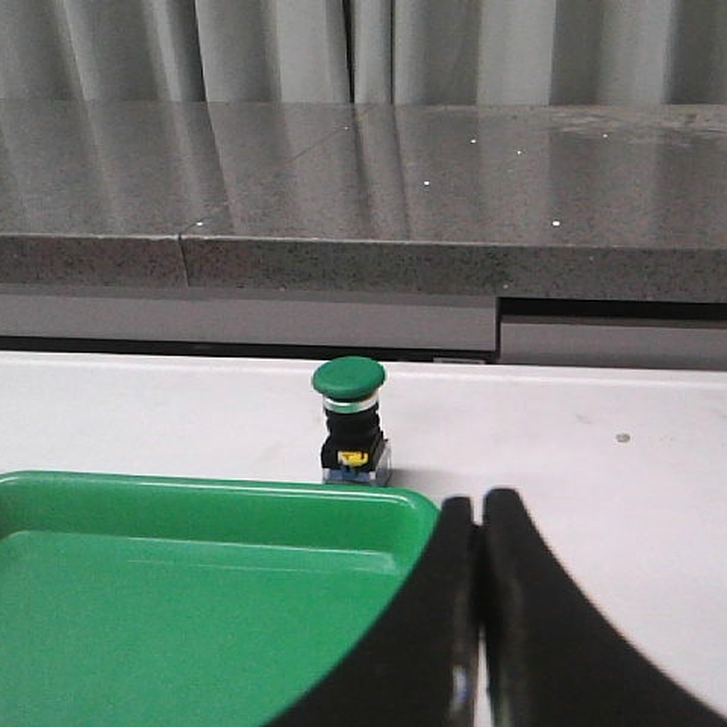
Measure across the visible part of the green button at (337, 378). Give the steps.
Real size ≈ 3.7 cm
Opposite edges: (312, 378), (383, 378)
Size in pixels = 383 - 312 = 71 px
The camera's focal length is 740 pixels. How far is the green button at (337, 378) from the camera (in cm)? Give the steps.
Depth = focal length · real size / size in pixels = 740 · 3.7 / 71 = 38.6 cm
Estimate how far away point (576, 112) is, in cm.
96.5
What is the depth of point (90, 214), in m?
0.580
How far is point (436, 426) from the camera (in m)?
0.487
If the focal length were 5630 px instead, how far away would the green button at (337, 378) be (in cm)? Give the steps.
Depth = focal length · real size / size in pixels = 5630 · 3.7 / 71 = 293.4 cm
